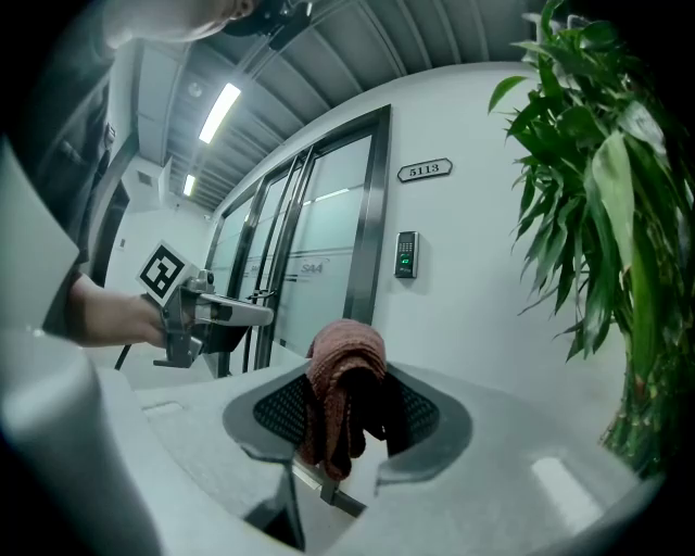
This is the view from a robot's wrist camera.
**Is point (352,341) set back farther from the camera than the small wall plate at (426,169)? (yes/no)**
No.

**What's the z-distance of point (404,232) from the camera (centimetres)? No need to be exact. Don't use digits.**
Sixty-three centimetres.

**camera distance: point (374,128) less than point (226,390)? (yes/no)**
No.

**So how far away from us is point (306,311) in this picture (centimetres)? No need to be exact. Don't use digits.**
Ninety-six centimetres.

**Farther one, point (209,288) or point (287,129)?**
Point (287,129).

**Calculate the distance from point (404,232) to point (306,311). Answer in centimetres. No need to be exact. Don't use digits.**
Sixty-nine centimetres.

